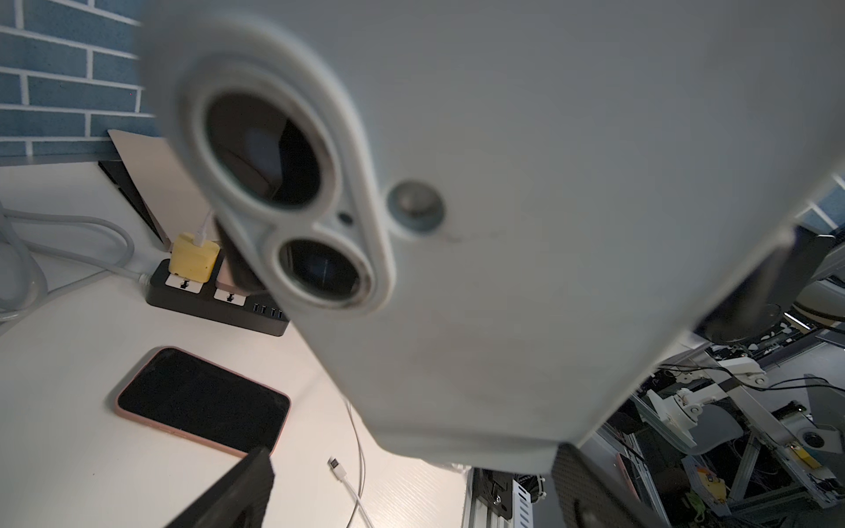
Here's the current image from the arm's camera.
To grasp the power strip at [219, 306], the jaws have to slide left.
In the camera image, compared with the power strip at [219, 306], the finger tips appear lower.
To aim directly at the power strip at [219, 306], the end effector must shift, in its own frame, down.
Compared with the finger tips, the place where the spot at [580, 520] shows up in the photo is lower.
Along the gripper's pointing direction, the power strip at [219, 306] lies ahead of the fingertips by 24.9 cm.
